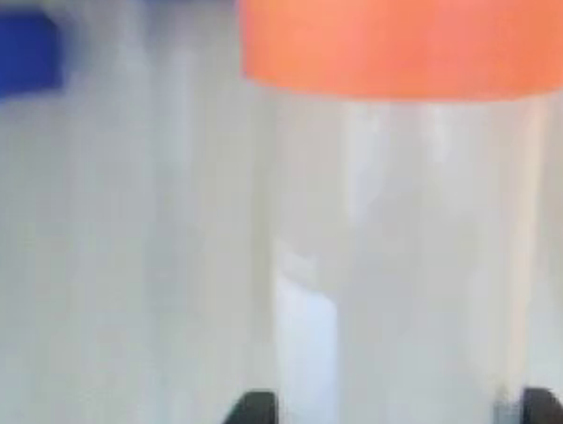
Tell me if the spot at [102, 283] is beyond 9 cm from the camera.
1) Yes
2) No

1)

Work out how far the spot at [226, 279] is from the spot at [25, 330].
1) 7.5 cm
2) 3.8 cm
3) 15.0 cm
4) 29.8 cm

2)

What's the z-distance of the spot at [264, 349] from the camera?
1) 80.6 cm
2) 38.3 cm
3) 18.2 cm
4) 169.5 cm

3)

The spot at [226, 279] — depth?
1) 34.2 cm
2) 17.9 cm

2)

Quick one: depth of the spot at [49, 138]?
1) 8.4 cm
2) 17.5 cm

2)

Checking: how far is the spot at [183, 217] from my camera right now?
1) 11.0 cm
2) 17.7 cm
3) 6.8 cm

2)

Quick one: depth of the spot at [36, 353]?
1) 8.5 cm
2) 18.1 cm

2)

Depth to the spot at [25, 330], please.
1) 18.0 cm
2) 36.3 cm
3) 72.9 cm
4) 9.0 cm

1)

